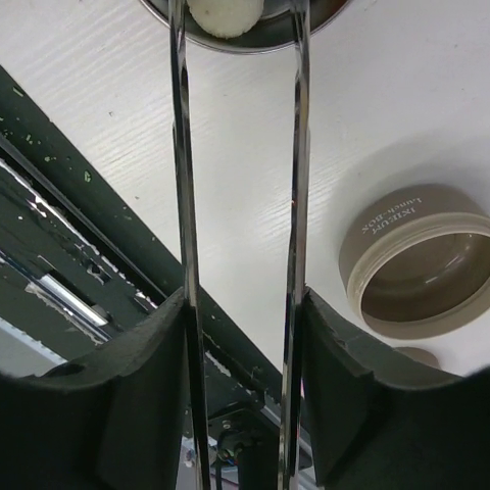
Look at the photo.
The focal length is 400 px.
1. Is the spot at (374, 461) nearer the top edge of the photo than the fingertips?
no
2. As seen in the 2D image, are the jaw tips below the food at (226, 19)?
yes
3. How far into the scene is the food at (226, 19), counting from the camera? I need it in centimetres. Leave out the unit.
18.3
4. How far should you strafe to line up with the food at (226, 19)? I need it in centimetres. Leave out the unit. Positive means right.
-0.9
